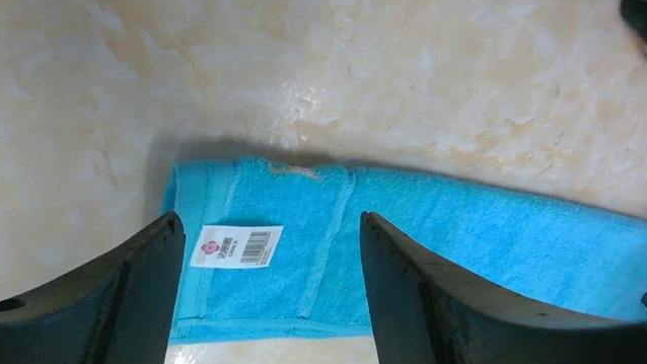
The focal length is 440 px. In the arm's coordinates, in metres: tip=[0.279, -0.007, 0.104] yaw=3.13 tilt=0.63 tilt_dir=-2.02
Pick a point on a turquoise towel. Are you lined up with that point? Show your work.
Turquoise towel: pixel (578, 256)
Where the gripper would land if it went straight down: (225, 160)
Gap right in the picture ≈ 0.293 m
Gap up in the picture ≈ -0.113 m
Picture right, in the arm's axes = (cos(yaw), sin(yaw)) = (cos(3.13), sin(3.13)) = (-1.000, 0.012)
Picture up, in the arm's axes = (-sin(yaw), cos(yaw)) = (-0.012, -1.000)
Move = gap right * picture right + gap up * picture up = 0.293 * (-1.000, 0.012) + (-0.113) * (-0.012, -1.000) = (-0.292, 0.117) m
Goal = tip + move = (0.279, -0.007) + (-0.292, 0.117) = (-0.013, 0.110) m
Length of the move = sqrt((-0.292)^2 + 0.117^2) = 0.315 m
Lined up (within 0.02 m)? 0.315 >= 0.02, so no
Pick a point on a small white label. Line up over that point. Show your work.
Small white label: pixel (232, 247)
Where the gripper would land if it went straight down: (225, 160)
Gap right in the picture ≈ 0.004 m
Gap up in the picture ≈ -0.052 m
Picture right, in the arm's axes = (cos(yaw), sin(yaw)) = (cos(3.13), sin(3.13)) = (-1.000, 0.012)
Picture up, in the arm's axes = (-sin(yaw), cos(yaw)) = (-0.012, -1.000)
Move = gap right * picture right + gap up * picture up = 0.004 * (-1.000, 0.012) + (-0.052) * (-0.012, -1.000) = (-0.003, 0.052) m
Goal = tip + move = (0.279, -0.007) + (-0.003, 0.052) = (0.276, 0.045) m
Length of the move = sqrt((-0.003)^2 + 0.052^2) = 0.052 m
Lined up already (within 0.02 m)? 0.052 >= 0.02, so no
